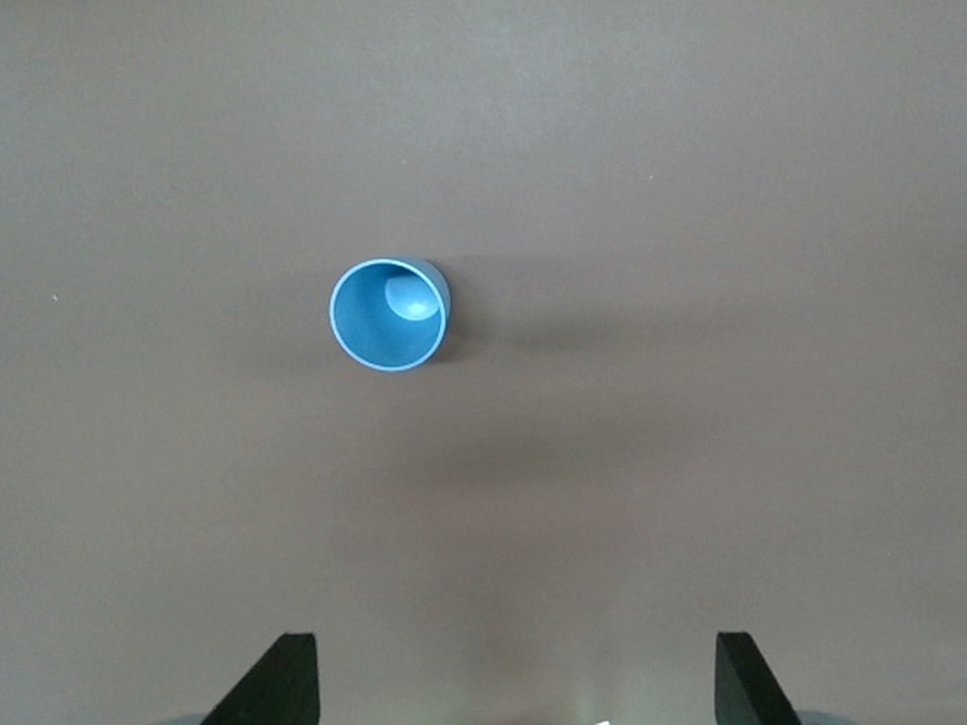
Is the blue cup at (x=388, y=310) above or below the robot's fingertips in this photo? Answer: Above
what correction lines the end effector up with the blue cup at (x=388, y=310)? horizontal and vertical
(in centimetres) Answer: Left 13.3 centimetres, then up 9.5 centimetres
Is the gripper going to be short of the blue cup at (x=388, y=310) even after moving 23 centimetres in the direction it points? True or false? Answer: True
